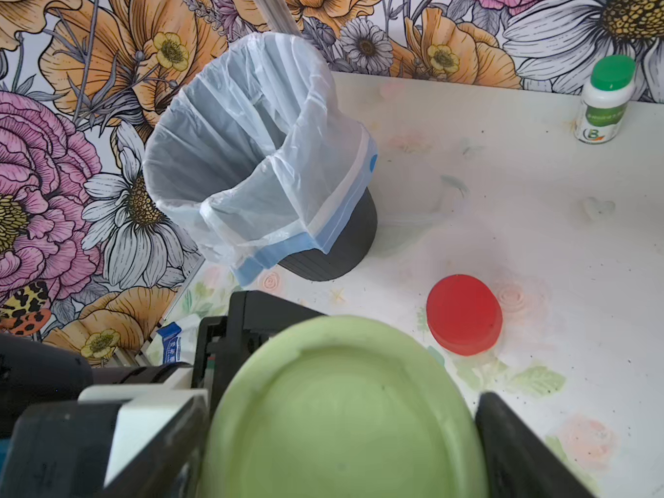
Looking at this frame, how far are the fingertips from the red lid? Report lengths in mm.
249
